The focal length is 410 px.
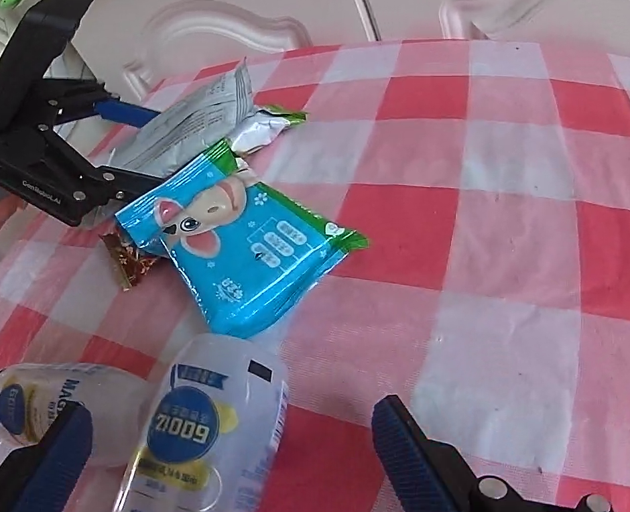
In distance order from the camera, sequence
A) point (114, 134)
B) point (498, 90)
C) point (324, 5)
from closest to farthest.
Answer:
point (498, 90)
point (324, 5)
point (114, 134)

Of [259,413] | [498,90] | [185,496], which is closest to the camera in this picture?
[185,496]

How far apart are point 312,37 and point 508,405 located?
0.339m

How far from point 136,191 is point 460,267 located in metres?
0.180

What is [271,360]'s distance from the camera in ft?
0.395

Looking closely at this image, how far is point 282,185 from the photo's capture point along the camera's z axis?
222 millimetres

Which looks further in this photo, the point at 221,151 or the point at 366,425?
the point at 221,151

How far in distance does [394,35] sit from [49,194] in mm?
289

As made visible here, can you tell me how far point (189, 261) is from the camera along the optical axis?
173mm

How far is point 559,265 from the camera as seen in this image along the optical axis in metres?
0.140

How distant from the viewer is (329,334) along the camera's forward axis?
0.153 m

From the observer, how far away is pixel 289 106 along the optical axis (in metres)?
0.279

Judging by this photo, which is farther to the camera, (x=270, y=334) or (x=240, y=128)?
(x=240, y=128)

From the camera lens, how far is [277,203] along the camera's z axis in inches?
7.27

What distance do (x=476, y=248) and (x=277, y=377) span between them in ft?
0.310

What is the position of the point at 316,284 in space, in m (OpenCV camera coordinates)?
(0.001, 0.012, 0.171)

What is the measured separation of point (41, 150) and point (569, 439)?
28.0 cm

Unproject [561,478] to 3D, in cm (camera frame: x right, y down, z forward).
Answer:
(7.8, 6.2, 9.4)

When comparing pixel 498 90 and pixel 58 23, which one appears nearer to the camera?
pixel 58 23

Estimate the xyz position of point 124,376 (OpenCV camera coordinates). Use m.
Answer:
(-0.066, 0.042, 0.128)

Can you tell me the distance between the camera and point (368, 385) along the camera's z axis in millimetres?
135

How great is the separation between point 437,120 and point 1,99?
24.3 cm

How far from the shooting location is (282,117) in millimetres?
236
